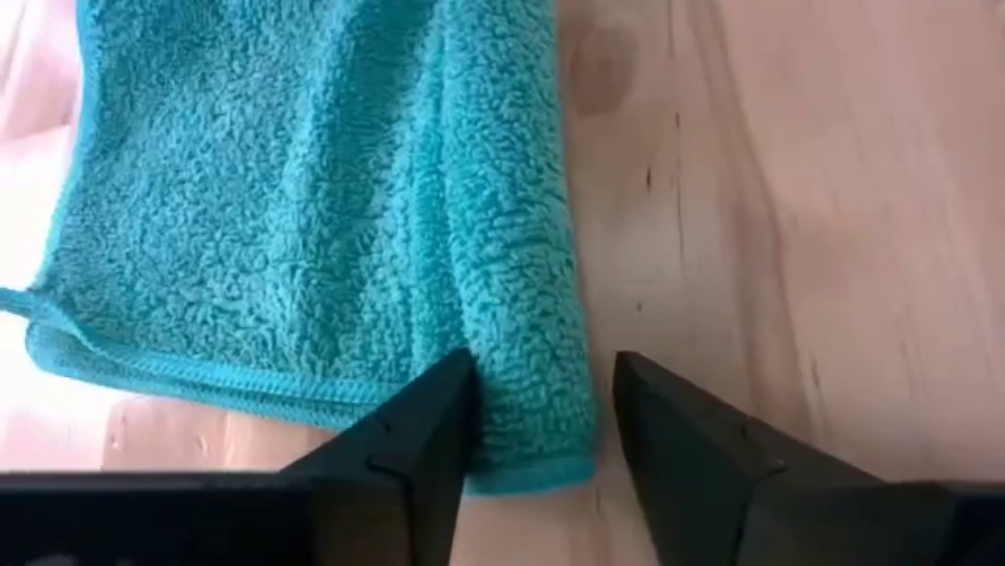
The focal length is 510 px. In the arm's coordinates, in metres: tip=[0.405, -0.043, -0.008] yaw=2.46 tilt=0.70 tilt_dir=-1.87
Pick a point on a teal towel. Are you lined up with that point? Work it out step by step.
Teal towel: pixel (311, 235)
Spot straight below the gripper: (553, 376)
Error right in the picture: about -0.059 m
Error up in the picture: about 0.036 m
Picture right, in the arm's axes = (cos(yaw), sin(yaw)) = (cos(2.46), sin(2.46)) = (-0.777, 0.630)
Picture up, in the arm's axes = (-sin(yaw), cos(yaw)) = (-0.630, -0.777)
Move = error right * picture right + error up * picture up = -0.059 * (-0.777, 0.630) + 0.036 * (-0.630, -0.777) = (0.023, -0.065) m
New position = tip + move = (0.405, -0.043) + (0.023, -0.065) = (0.428, -0.108) m
Length of the move = sqrt(0.023^2 + (-0.065)^2) = 0.069 m
Lined up (within 0.02 m)? 0.069 >= 0.02, so no
